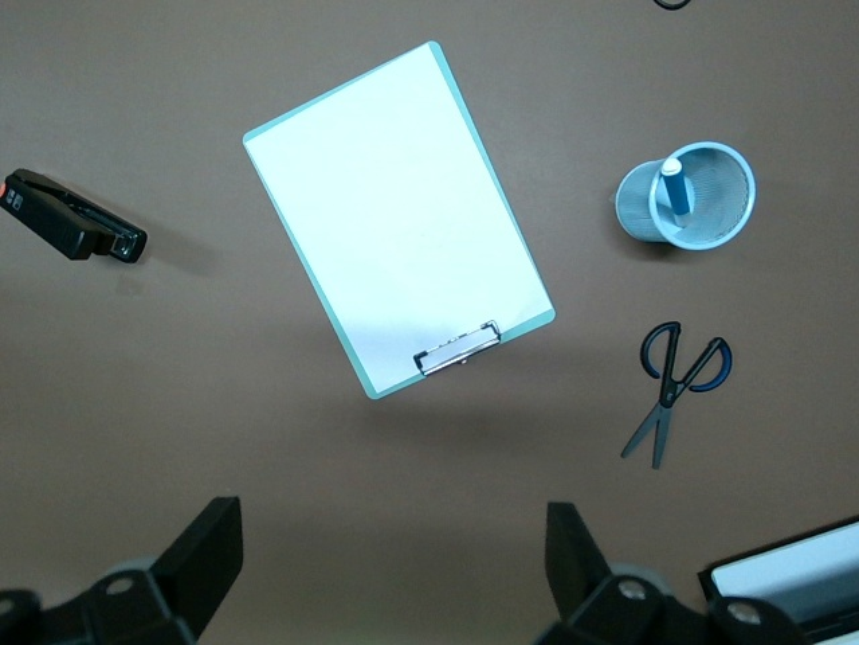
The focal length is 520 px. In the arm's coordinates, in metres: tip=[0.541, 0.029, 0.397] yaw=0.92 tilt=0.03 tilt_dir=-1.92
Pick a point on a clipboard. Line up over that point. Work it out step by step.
Clipboard: pixel (377, 174)
Spot straight below the gripper: (429, 334)
Error right in the picture ≈ -0.050 m
Error up in the picture ≈ 0.168 m
Picture right, in the arm's axes = (cos(yaw), sin(yaw)) = (cos(0.92), sin(0.92)) = (0.606, 0.796)
Picture up, in the arm's axes = (-sin(yaw), cos(yaw)) = (-0.796, 0.606)
Move = error right × picture right + error up × picture up = -0.050 × (0.606, 0.796) + 0.168 × (-0.796, 0.606) = (-0.164, 0.062) m
New position = tip + move = (0.541, 0.029) + (-0.164, 0.062) = (0.377, 0.091) m
Distance to move = √((-0.164)² + 0.062²) = 0.175 m
Lined up before the move (within 0.02 m)? 0.175 ≥ 0.02, so no
